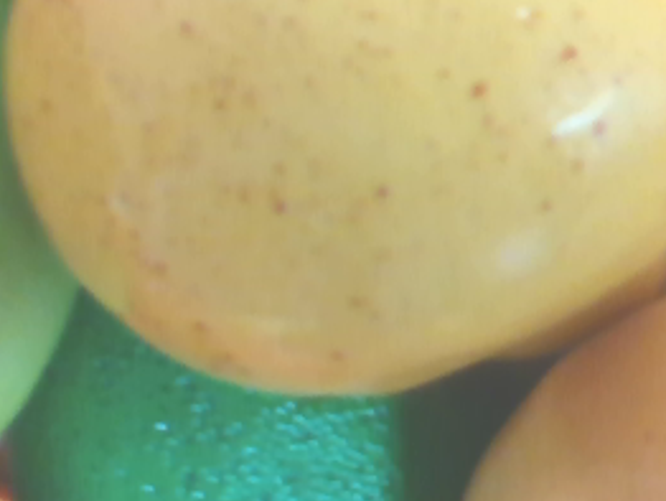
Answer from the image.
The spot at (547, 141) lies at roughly 13.2 centimeters from the camera.
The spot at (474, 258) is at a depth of 13.6 centimeters.
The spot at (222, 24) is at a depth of 13.2 centimeters.
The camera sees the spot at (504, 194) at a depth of 13.3 centimeters.
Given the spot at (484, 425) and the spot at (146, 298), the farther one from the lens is the spot at (484, 425).
